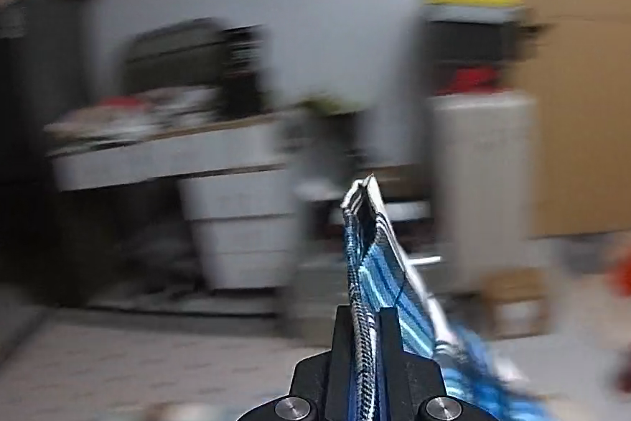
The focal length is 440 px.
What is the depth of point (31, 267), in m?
1.646
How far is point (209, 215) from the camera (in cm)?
155.7
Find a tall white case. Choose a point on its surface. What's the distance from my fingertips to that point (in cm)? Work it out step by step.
Where the fingertips would meet: pixel (370, 323), depth ≈ 12.9 cm
Tall white case: pixel (483, 135), depth ≈ 134.8 cm
Forward = object depth - fingertip depth = 134.8 - 12.9 = 121.9 cm
Right of the fingertips ≈ 36.6 cm
Down from the fingertips ≈ -24.4 cm
Straight-line distance = √(forward² + right² + down²) = √(121.9² + 36.6² + (-24.4)²) = 129.6 cm
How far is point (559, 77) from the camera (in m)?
1.744
